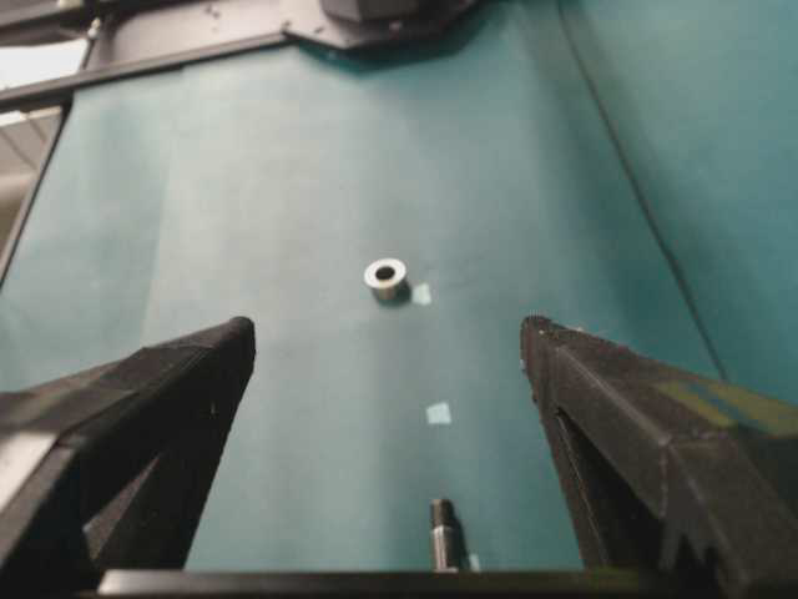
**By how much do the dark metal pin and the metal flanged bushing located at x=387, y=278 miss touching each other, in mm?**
145

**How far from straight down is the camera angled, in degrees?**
44

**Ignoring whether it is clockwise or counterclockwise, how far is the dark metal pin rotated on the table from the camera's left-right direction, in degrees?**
88

